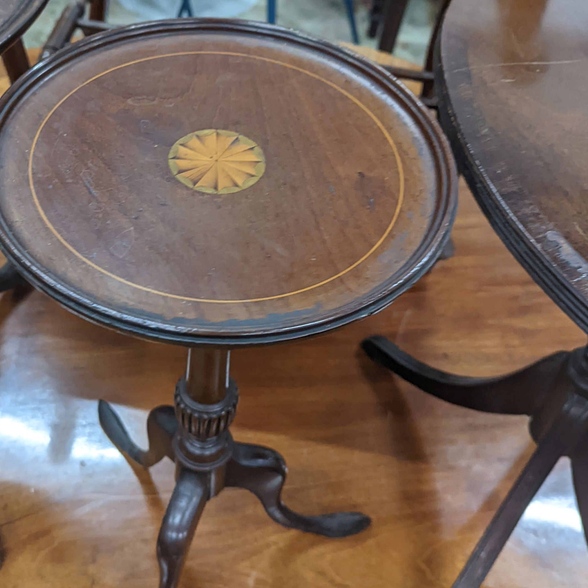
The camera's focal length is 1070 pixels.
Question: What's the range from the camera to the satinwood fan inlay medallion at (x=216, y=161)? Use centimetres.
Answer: approximately 67.8cm

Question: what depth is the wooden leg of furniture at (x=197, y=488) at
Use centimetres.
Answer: approximately 83.0cm

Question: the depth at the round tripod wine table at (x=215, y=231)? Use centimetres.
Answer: approximately 64.2cm

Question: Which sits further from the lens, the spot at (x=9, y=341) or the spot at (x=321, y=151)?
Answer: the spot at (x=9, y=341)

